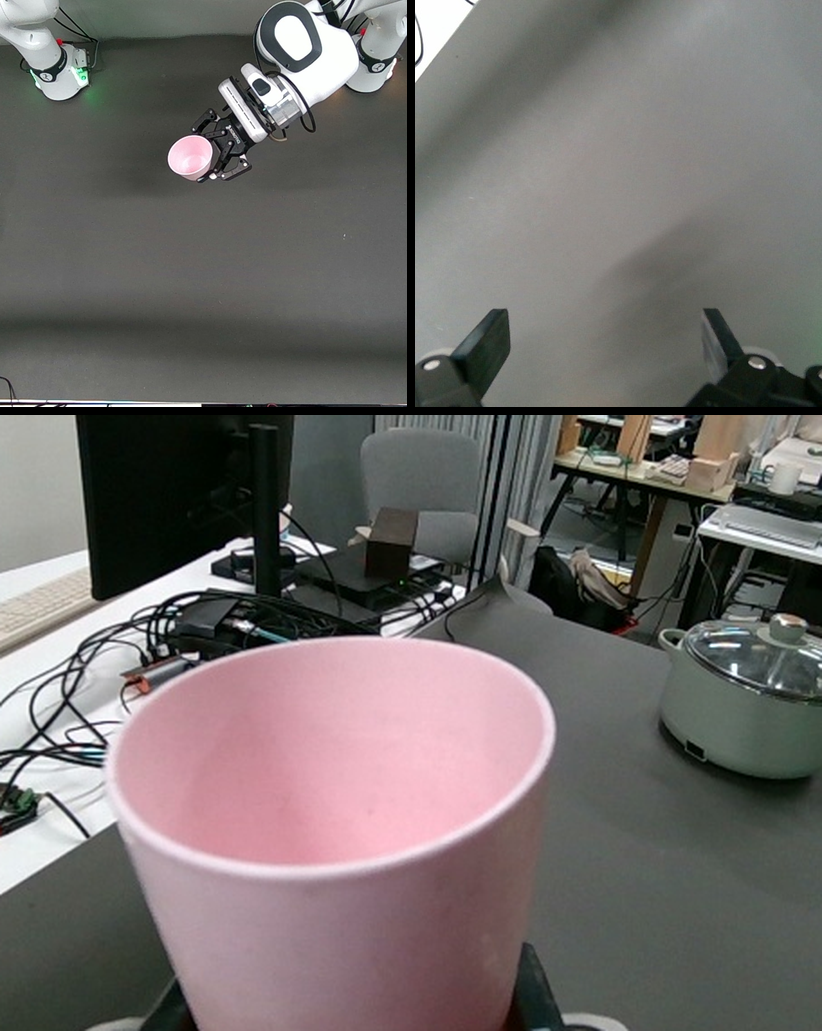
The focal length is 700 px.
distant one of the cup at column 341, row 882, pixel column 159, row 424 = pixel column 159, row 424
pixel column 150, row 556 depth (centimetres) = 92.8
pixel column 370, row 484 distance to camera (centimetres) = 225.2
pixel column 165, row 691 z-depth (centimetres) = 12.0
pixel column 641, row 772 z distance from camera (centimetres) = 93.1
